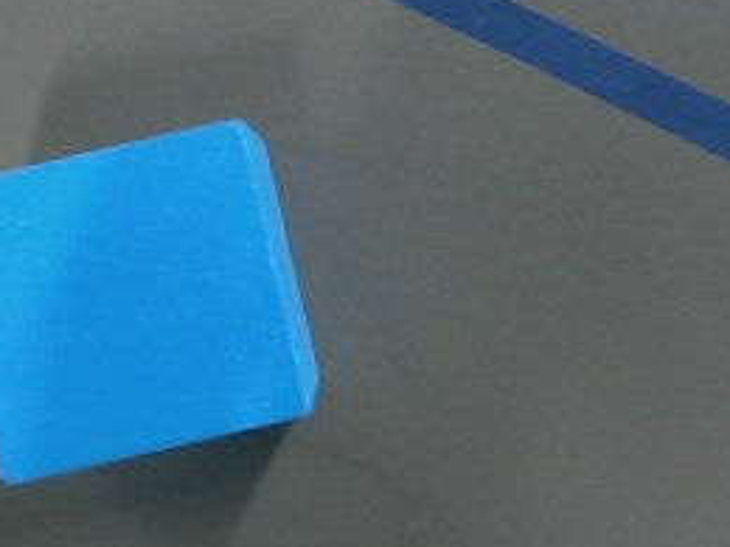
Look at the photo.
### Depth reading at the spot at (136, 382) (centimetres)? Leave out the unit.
20.5

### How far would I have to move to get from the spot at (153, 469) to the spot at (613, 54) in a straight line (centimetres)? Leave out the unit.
12.1

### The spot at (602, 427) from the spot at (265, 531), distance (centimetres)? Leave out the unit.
6.8

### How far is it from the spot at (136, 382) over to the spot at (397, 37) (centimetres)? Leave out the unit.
9.0

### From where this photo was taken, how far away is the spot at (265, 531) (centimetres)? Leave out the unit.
25.7

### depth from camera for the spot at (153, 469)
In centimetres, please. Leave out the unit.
25.6

